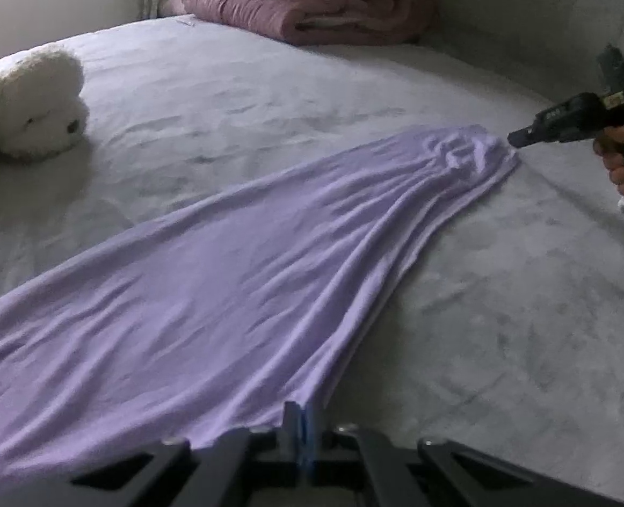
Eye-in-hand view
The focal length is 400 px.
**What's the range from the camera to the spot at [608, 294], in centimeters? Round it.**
Maybe 29 cm.

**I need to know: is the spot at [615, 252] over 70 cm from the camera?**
No.

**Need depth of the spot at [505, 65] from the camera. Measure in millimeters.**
Roughly 866 mm from the viewpoint.

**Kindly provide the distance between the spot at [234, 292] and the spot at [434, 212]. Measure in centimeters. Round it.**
About 19 cm.

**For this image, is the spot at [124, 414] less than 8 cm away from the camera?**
No.

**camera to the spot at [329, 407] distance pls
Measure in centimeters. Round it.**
It's 18 cm away.

